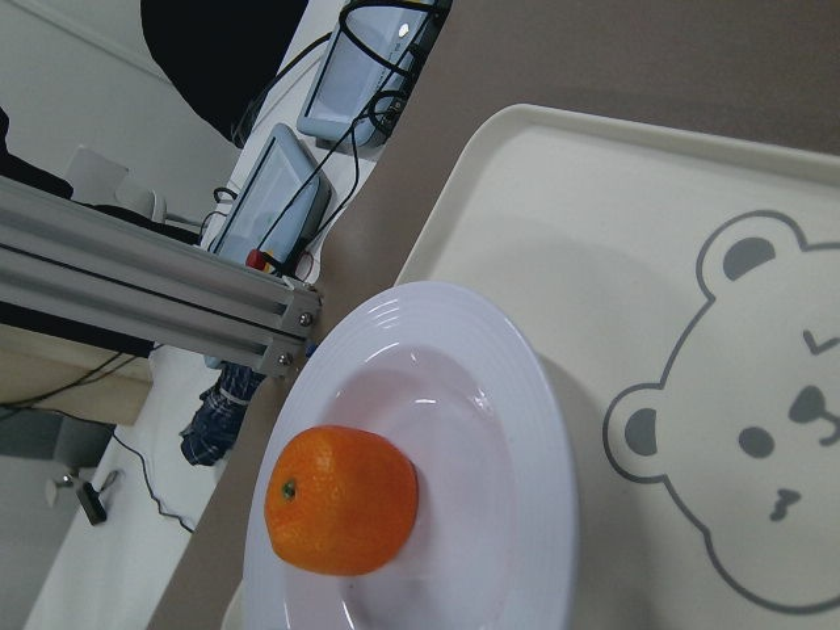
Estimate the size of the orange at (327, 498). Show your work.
Actual size ≈ 7.3 cm
Opposite edges: (268, 487), (415, 516)
Size in the image = √((415 - 268)² + (516 - 487)²) = 150 px
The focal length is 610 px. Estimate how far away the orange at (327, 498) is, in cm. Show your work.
Depth = focal length · actual size / size in the image = 610 · 7.3 / 150 = 29.7 cm
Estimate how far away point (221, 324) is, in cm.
40.3
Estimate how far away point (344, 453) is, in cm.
28.0
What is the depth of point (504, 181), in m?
0.32
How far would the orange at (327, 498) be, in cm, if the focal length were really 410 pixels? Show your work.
Depth = focal length · actual size / size in the image = 410 · 7.3 / 150 = 20.0 cm
